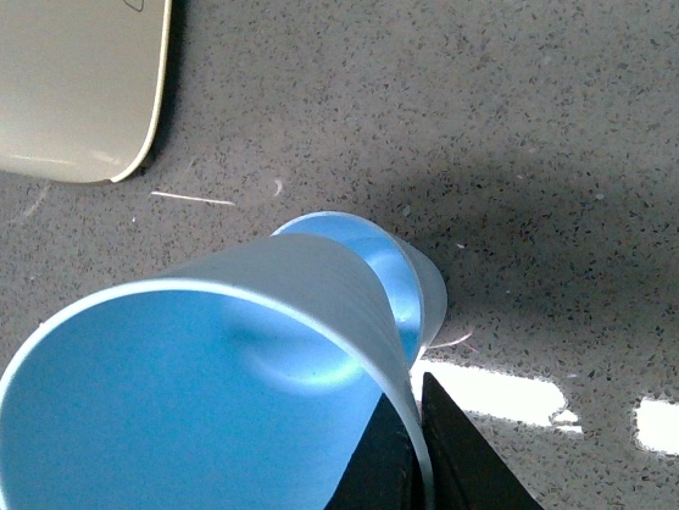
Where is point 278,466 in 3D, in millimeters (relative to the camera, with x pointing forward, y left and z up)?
(140, 18, -62)

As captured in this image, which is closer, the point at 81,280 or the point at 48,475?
the point at 48,475

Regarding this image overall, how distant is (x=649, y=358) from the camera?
204 millimetres

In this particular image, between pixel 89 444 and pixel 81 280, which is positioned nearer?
pixel 89 444

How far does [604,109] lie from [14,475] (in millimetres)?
243

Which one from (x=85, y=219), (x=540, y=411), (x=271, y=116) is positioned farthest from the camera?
(x=85, y=219)

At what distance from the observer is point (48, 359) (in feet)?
0.297

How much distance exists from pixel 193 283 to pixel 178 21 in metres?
0.310

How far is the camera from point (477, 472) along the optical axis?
0.226 feet

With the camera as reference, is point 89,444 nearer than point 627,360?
Yes

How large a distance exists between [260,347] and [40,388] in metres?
0.087

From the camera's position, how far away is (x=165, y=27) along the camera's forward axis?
12.20 inches

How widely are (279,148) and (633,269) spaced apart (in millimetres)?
197

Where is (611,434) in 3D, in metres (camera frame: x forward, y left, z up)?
(0.210, -0.123, -0.081)

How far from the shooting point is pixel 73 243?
0.370m

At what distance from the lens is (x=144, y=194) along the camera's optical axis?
33.9 centimetres

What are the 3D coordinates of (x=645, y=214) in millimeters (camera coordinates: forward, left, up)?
(207, -134, 18)

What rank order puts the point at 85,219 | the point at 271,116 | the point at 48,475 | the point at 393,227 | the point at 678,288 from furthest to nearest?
the point at 85,219 > the point at 271,116 > the point at 393,227 > the point at 678,288 > the point at 48,475

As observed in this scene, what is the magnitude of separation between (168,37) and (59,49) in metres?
0.088

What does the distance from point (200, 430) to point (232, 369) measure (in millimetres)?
30

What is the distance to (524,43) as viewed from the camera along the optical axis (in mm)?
231

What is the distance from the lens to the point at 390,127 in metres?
0.260

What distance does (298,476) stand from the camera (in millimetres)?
138
